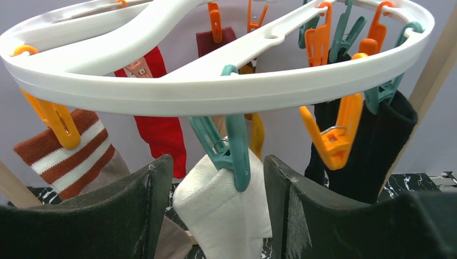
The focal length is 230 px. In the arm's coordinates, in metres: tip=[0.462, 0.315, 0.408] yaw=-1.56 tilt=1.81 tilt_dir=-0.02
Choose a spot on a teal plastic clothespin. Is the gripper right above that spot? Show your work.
Teal plastic clothespin: at (233, 148)
Going straight down, the gripper lands at: (216, 159)
Offset right in the image ≈ 0.012 m
Offset up in the image ≈ -0.010 m, ignoring height (the point only appears above the landing spot because of the viewpoint)
Image right, in the arm's axes = (cos(yaw), sin(yaw)) = (cos(-1.56), sin(-1.56)) = (0.011, -1.000)
Image up, in the arm's axes = (-sin(yaw), cos(yaw)) = (1.000, 0.011)
Move = offset right × image right + offset up × image up = 0.012 × (0.011, -1.000) + (-0.010) × (1.000, 0.011) = (-0.010, -0.012) m
Goal = tip + move = (0.462, 0.315) + (-0.010, -0.012) = (0.452, 0.303) m
Length of the move = √((-0.010)² + (-0.012)²) = 0.016 m
Lined up (within 0.02 m)? 0.016 < 0.02, so yes
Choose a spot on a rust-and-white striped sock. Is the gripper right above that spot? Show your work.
Rust-and-white striped sock: at (64, 156)
Going straight down, the gripper lands at: (216, 159)
Offset right in the image ≈ -0.120 m
Offset up in the image ≈ 0.025 m
Image right, in the arm's axes = (cos(yaw), sin(yaw)) = (cos(-1.56), sin(-1.56)) = (0.011, -1.000)
Image up, in the arm's axes = (-sin(yaw), cos(yaw)) = (1.000, 0.011)
Move = offset right × image right + offset up × image up = -0.120 × (0.011, -1.000) + 0.025 × (1.000, 0.011) = (0.024, 0.120) m
Goal = tip + move = (0.462, 0.315) + (0.024, 0.120) = (0.486, 0.435) m
Length of the move = √(0.024² + 0.120²) = 0.122 m
Lined up (within 0.02 m)? 0.122 ≥ 0.02, so no
